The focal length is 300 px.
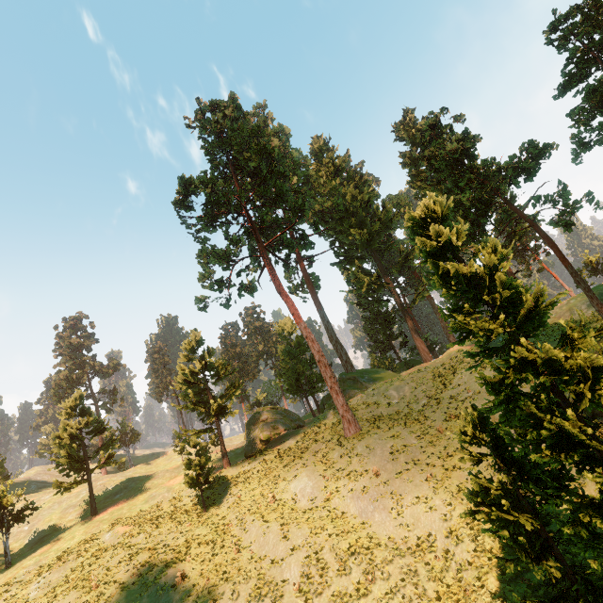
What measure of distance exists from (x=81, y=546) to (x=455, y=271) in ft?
121

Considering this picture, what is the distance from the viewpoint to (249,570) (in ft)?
61.1

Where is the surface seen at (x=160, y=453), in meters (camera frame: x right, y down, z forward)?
(-34.22, 36.97, 73.25)

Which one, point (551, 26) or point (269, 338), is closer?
point (551, 26)

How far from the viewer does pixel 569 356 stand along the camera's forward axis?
30.3ft

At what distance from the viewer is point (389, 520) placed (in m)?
19.6

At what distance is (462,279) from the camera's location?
10.5m

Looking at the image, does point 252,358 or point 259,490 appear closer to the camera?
point 259,490

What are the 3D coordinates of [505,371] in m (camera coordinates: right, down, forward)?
(6.58, 2.26, 9.73)

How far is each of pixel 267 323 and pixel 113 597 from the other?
56075 millimetres

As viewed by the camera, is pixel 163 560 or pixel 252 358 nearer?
pixel 163 560

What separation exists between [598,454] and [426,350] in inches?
1575

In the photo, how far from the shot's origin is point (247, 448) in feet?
114

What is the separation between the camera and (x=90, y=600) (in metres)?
19.5

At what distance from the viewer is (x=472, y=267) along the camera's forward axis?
1037cm

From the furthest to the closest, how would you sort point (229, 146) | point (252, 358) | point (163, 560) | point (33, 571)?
point (252, 358), point (229, 146), point (33, 571), point (163, 560)

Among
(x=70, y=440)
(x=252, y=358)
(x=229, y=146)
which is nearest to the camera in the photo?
(x=70, y=440)

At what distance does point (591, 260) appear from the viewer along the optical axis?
48969 mm

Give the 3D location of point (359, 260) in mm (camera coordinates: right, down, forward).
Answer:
(10690, -7562, 55625)

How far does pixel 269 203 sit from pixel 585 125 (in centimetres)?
3182

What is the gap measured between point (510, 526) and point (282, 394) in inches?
2487

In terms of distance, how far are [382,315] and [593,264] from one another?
34186mm

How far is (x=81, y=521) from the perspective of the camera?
33.1m
